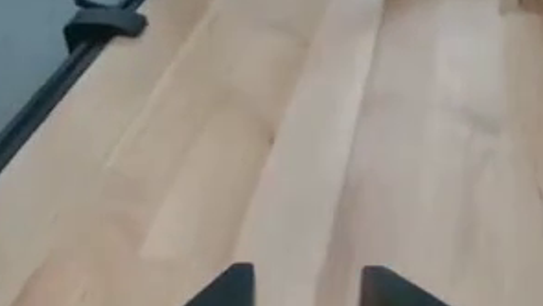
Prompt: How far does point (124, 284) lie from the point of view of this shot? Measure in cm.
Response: 28.1 centimetres

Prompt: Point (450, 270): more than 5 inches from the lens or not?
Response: Yes

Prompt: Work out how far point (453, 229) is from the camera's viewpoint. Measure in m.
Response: 0.308 metres

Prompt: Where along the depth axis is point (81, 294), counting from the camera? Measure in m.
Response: 0.278 metres

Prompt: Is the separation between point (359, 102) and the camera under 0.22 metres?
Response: No

